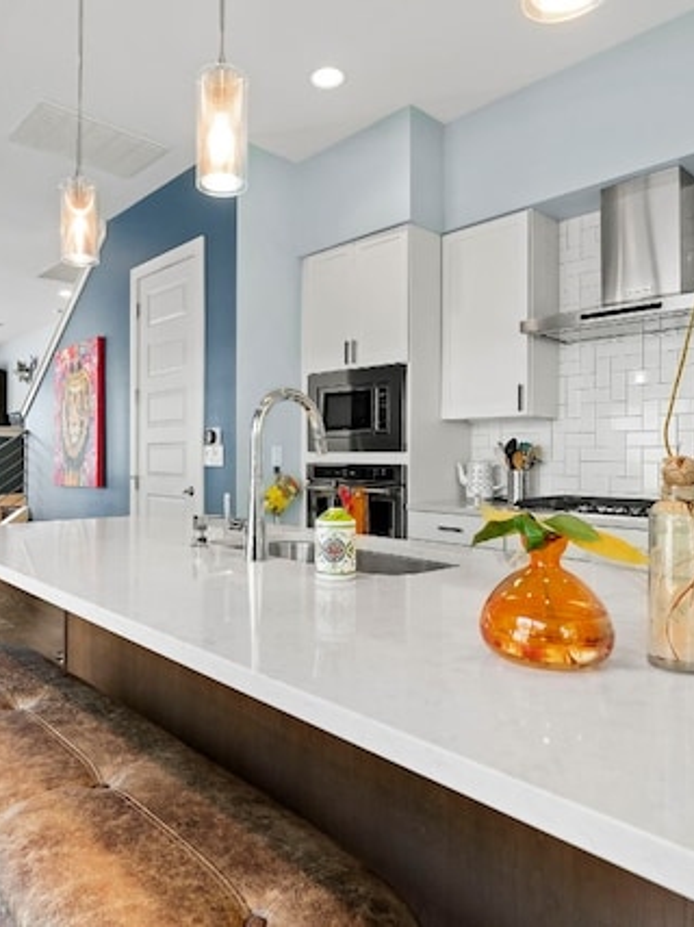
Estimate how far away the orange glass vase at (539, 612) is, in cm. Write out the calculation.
Endpoints: (528, 551), (595, 666)
Physical size ≈ 16.2 cm
Apparent size = sqrt((595 - 528)^2 + (666 - 551)^2) = 133 px
Focal length ≈ 690 px
Distance from the camera = focal length * physical size / apparent size = 690 * 16.2 / 133 = 84.0 cm
